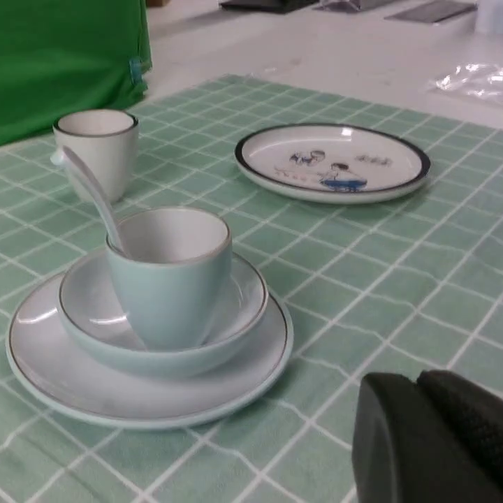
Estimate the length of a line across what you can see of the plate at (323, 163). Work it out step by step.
True size ≈ 19.0 cm
Edge pixels: (237, 163), (429, 163)
Size in the image = 429 − 237 = 192 px
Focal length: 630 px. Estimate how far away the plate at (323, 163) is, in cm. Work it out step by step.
Distance = focal length × true size / size in the image = 630 × 19.0 / 192 = 62.3 cm
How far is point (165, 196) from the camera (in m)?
0.621
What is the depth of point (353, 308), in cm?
45.5
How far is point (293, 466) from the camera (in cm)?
33.3
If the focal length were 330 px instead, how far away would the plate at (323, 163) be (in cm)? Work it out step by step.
Distance = focal length × true size / size in the image = 330 × 19.0 / 192 = 32.7 cm
